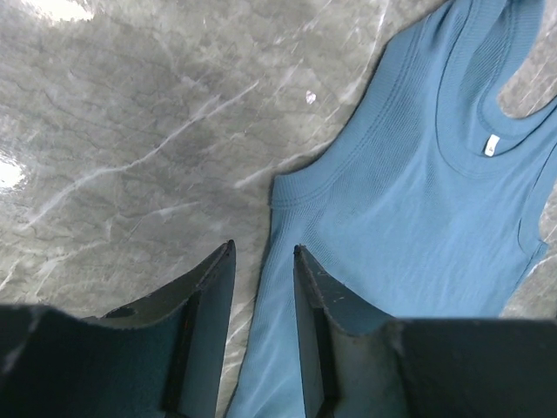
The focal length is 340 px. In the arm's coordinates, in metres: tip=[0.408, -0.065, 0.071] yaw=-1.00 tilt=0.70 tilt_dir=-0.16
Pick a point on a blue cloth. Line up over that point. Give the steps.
Blue cloth: pixel (420, 221)
Going straight down, the gripper lands at: (219, 208)
Error right in the image ≈ 0.174 m
Error up in the image ≈ -0.043 m
Image right, in the arm's axes = (cos(yaw), sin(yaw)) = (cos(-1.00), sin(-1.00)) = (0.540, -0.841)
Image up, in the arm's axes = (-sin(yaw), cos(yaw)) = (0.841, 0.540)
Move = error right × image right + error up × image up = 0.174 × (0.540, -0.841) + (-0.043) × (0.841, 0.540) = (0.058, -0.170) m
Goal = tip + move = (0.408, -0.065) + (0.058, -0.170) = (0.466, -0.235) m
Distance to move = √(0.058² + (-0.170)²) = 0.180 m
Lined up before moving (within 0.02 m)? 0.180 ≥ 0.02, so no
